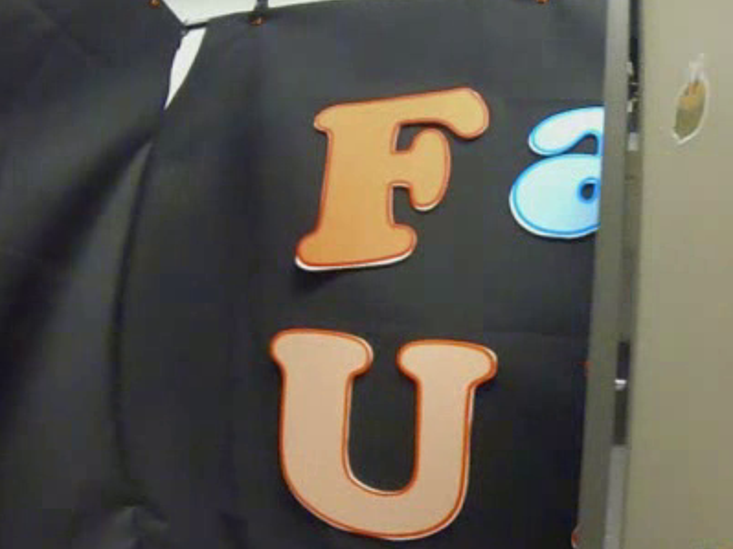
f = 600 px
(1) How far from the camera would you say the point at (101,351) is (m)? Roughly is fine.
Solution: Approx. 0.78 metres
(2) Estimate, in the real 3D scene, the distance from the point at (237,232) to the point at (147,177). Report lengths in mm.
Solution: Approx. 187 millimetres
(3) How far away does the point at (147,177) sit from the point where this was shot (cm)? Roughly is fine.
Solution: Approx. 90 centimetres
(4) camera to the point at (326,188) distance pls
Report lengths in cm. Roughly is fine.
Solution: Approx. 90 centimetres
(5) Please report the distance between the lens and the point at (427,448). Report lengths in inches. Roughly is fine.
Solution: Approx. 29 inches
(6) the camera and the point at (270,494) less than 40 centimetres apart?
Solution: No
